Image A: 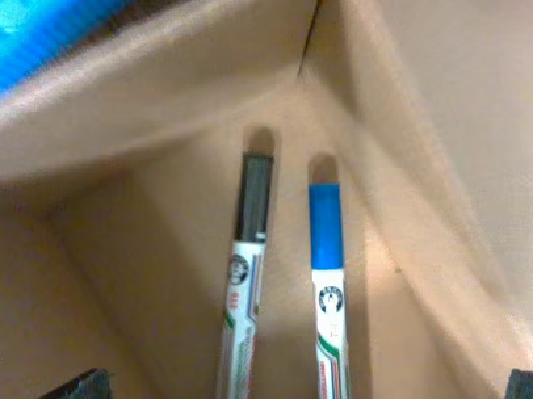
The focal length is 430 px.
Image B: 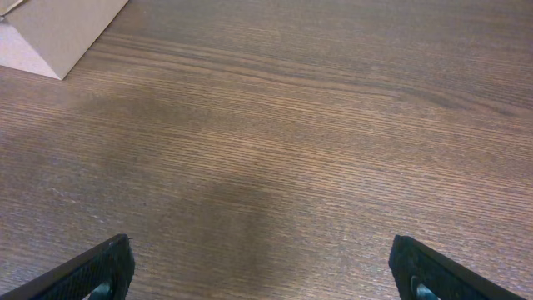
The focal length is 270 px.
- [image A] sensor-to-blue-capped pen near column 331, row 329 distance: 19.5 cm
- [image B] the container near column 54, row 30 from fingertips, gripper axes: Left: 17.5 cm, then up: 6.8 cm, then forward: 17.0 cm
